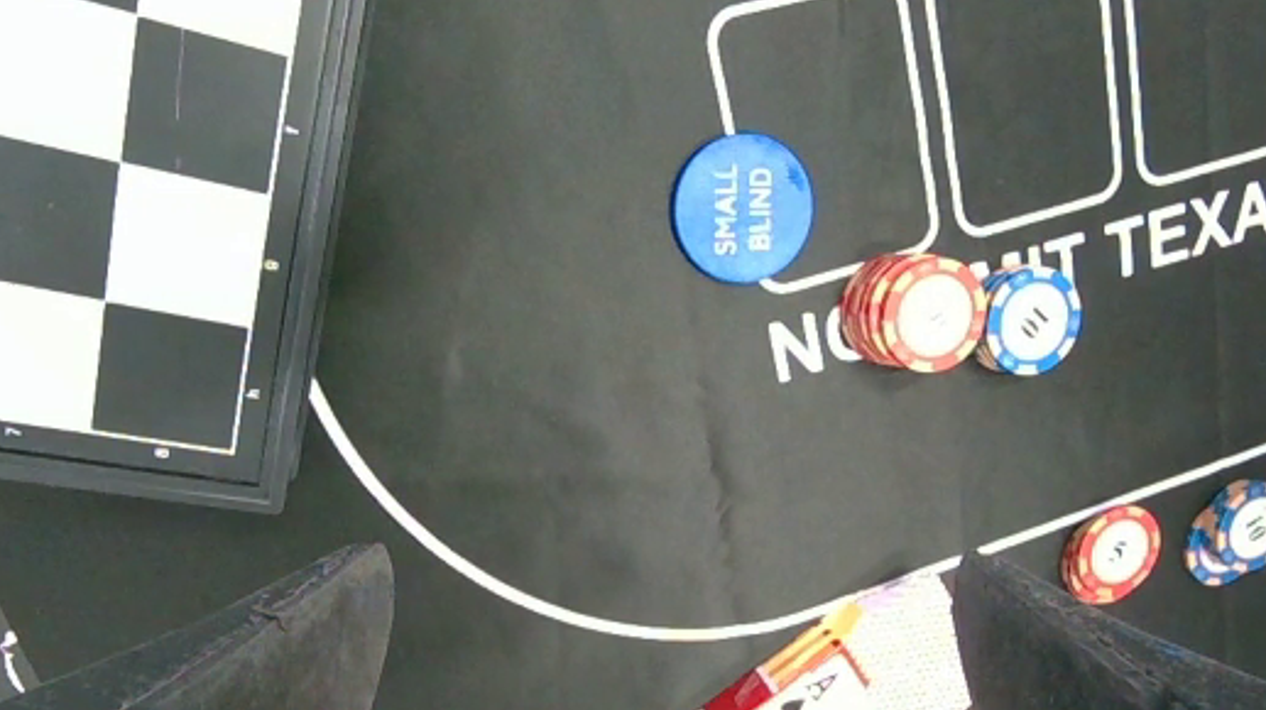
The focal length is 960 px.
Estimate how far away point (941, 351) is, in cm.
33.7
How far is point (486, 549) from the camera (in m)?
0.333
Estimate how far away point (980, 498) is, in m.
0.383
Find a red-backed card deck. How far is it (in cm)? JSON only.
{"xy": [850, 703], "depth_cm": 36.6}
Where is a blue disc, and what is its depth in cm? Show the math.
Location: (745, 192)
Edge pixels: (744, 133), (744, 282)
Apparent size = 282 - 133 = 149 px
Real size: about 4.9 cm
Distance = focal length * real size / apparent size = 960 * 4.9 / 149 = 31.6 cm
